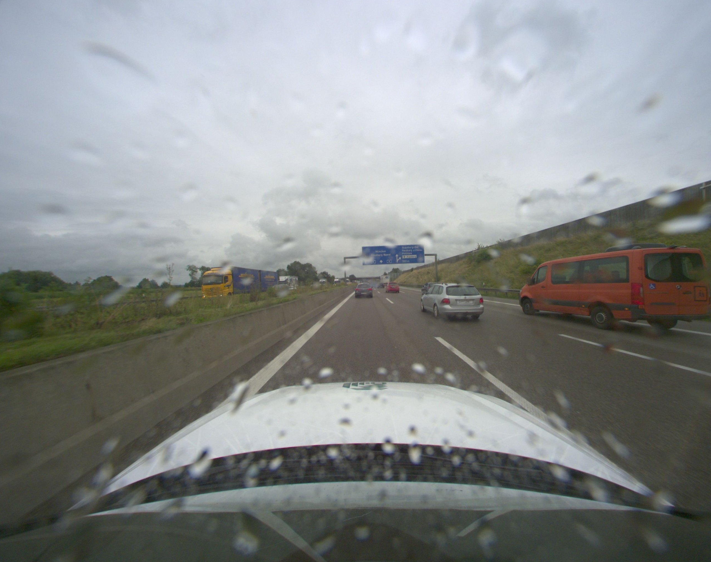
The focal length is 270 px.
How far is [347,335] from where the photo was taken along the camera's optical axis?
7734mm

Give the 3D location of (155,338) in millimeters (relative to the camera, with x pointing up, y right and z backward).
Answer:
(-665, -2365, -3228)

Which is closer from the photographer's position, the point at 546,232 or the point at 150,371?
the point at 150,371

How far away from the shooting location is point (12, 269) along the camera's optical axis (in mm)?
3335

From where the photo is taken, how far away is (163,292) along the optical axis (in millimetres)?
5967

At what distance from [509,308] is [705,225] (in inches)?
614

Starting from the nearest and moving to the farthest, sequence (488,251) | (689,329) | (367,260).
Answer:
(689,329) → (488,251) → (367,260)

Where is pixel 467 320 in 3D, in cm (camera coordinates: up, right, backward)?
(-149, 432, -1024)

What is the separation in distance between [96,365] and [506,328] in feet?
30.9

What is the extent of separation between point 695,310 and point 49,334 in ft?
40.3

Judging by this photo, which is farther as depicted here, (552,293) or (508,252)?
(508,252)

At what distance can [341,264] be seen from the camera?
201ft

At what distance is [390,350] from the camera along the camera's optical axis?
233 inches

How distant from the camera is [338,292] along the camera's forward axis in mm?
23711

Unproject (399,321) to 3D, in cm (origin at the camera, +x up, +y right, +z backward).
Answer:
(-154, 170, -1041)

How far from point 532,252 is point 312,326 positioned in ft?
122

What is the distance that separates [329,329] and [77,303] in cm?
592

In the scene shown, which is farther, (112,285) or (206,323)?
(112,285)

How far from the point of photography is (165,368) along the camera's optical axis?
10.9ft

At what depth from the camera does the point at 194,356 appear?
152 inches

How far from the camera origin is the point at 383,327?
351 inches

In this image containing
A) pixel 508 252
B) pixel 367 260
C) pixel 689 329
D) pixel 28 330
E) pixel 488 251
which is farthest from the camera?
pixel 367 260

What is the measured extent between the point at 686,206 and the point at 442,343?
28438mm
